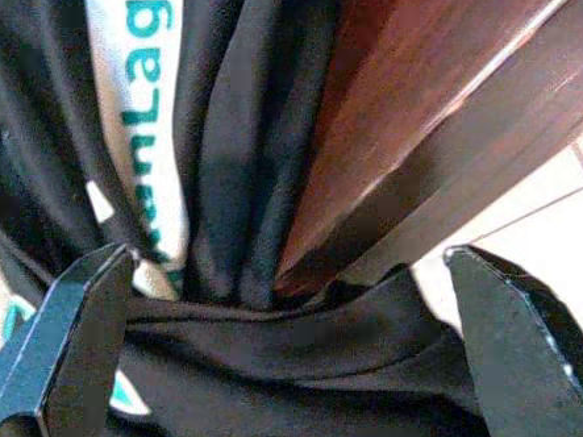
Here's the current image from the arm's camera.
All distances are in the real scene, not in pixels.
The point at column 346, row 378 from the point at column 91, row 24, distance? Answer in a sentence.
Measured point to point, the point at column 346, row 378 and the point at column 91, row 24 are 0.106 metres apart.
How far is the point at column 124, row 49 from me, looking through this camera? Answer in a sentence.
The distance between the lens and the point at column 124, row 49 is 0.134 metres.
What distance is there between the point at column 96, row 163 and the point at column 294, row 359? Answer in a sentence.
The vector from the point at column 96, row 163 to the point at column 294, row 359 has a length of 0.070 metres.
